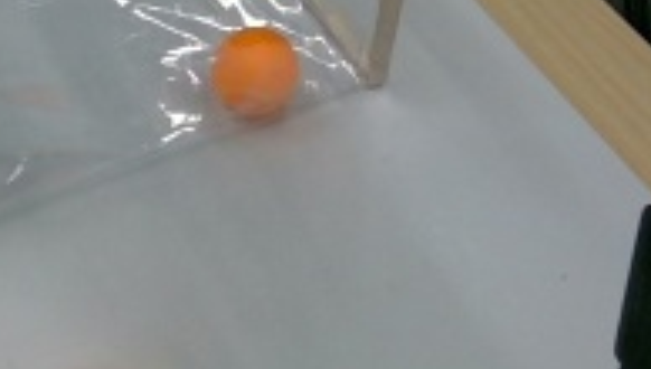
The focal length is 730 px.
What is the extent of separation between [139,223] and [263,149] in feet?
0.228

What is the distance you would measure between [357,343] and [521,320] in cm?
7.4

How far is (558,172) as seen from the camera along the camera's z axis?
0.373 m

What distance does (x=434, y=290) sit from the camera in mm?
324

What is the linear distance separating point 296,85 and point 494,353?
153mm

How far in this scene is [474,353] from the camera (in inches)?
12.33

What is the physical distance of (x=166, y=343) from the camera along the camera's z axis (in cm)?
28.4

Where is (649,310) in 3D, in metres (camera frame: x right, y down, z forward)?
(0.037, 0.015, 0.091)

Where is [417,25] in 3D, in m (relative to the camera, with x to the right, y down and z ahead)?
(0.048, -0.086, 0.405)

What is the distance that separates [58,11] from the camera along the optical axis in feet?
1.170

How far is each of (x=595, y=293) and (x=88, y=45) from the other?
262 millimetres

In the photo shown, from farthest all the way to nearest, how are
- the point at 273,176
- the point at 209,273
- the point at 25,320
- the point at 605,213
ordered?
the point at 605,213 → the point at 273,176 → the point at 209,273 → the point at 25,320

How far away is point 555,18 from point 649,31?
1059mm

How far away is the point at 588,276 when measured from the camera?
34.5cm

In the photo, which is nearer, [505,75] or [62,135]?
[62,135]

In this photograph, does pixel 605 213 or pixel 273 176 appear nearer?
pixel 273 176

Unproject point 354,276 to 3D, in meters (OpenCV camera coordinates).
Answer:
(0.011, 0.040, 0.319)

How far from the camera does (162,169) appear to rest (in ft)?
1.063

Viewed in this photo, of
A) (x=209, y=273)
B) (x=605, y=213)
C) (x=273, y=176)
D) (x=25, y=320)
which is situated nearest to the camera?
(x=25, y=320)

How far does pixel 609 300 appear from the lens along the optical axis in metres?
0.341

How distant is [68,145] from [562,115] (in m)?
0.246

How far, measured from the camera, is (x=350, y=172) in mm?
346

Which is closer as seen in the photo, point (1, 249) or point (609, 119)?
point (1, 249)
